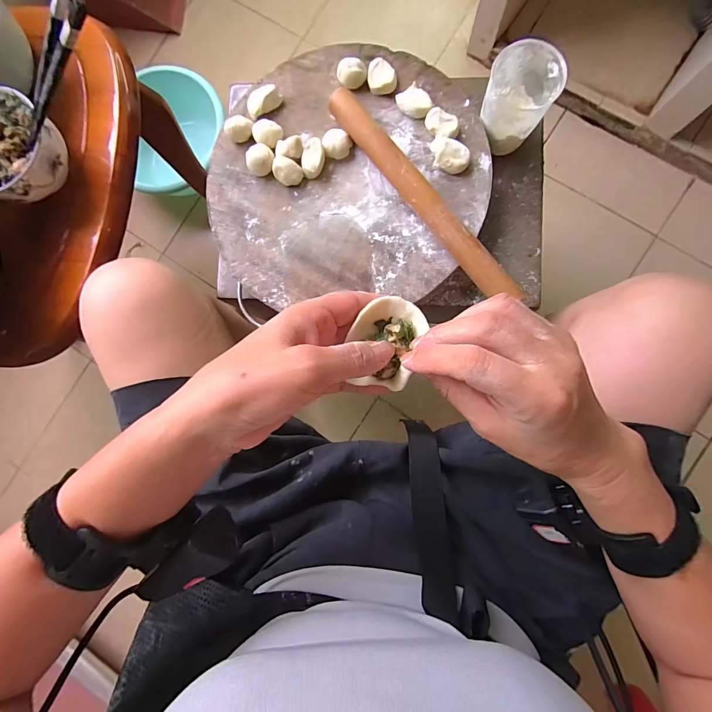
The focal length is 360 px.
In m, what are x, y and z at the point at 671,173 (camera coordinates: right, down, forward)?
(0.672, -0.390, 0.770)

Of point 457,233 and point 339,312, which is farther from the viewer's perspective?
point 457,233

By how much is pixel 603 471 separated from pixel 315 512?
0.268m

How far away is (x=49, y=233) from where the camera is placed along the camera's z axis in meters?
0.429

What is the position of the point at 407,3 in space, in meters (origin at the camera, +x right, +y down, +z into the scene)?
(0.119, -0.816, 0.835)

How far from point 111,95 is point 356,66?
0.315 metres

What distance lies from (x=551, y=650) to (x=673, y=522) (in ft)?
0.629

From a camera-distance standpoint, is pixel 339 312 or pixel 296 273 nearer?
pixel 339 312

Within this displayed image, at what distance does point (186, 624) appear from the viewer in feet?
1.009

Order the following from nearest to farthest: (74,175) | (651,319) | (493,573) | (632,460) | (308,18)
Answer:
(632,460) < (651,319) < (493,573) < (74,175) < (308,18)

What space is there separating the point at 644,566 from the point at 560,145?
0.848 m

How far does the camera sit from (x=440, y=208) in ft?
1.076

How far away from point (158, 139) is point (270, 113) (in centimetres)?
31.6

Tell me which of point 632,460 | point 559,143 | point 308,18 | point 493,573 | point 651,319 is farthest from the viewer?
point 308,18

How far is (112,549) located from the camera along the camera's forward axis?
0.610 feet

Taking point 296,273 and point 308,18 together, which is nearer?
point 296,273

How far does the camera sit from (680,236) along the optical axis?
779 mm

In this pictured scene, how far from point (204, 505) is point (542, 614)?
31.0 cm

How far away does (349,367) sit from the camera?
7.66 inches

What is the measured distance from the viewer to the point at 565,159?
0.778 meters

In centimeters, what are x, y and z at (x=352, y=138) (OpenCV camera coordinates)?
(-0.4, -21.3, 35.3)

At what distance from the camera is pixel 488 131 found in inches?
13.95

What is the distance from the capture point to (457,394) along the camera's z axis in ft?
0.702
